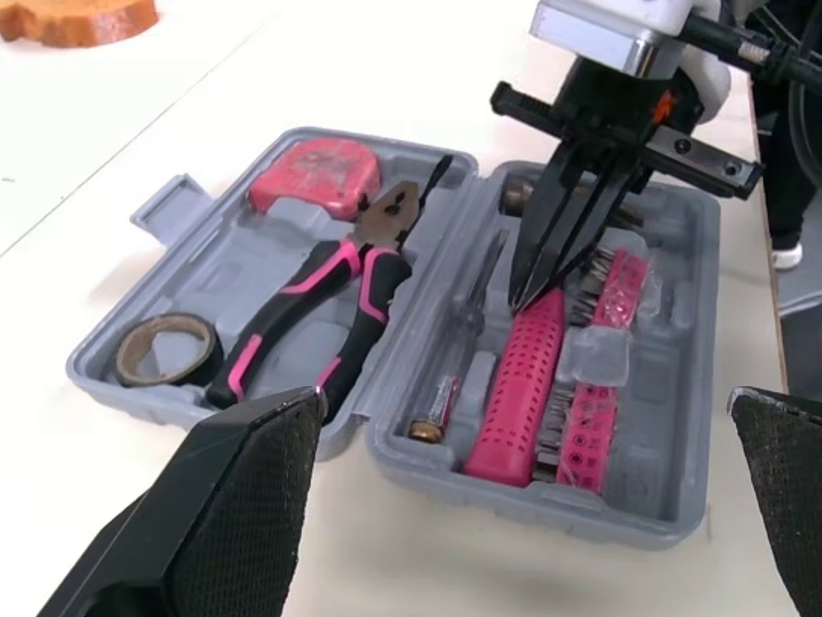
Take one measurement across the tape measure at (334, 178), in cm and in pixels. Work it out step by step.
True size ≈ 6.1 cm
Opposite edges: (265, 171), (379, 183)
Size in the image = √((379 - 265)² + (183 - 171)²) = 115 px
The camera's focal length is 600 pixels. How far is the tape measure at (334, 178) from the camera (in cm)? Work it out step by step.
Depth = focal length · true size / size in the image = 600 · 6.1 / 115 = 31.8 cm
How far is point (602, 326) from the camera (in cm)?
25.3
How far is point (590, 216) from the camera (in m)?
0.239
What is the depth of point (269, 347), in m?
0.252
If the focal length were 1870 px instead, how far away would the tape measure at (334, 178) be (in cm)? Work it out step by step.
Depth = focal length · true size / size in the image = 1870 · 6.1 / 115 = 99.2 cm
